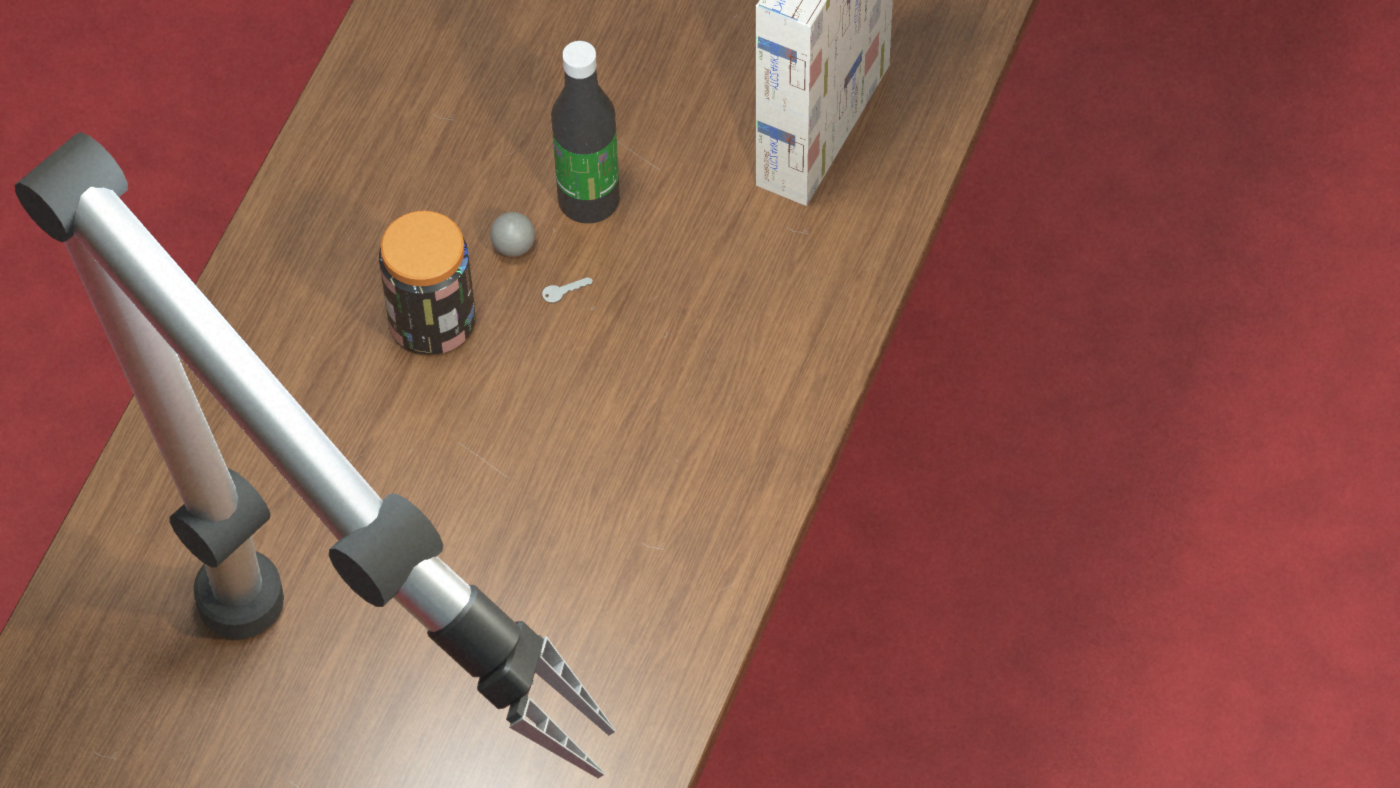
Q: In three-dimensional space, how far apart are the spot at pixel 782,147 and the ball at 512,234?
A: 0.27 meters
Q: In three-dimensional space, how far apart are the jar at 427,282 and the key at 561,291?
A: 0.18 meters
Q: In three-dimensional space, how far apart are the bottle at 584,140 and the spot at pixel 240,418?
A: 0.71 meters
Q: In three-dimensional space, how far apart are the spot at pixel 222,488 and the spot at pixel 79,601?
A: 0.26 meters
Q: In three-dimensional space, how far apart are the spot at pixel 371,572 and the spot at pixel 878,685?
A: 1.50 meters
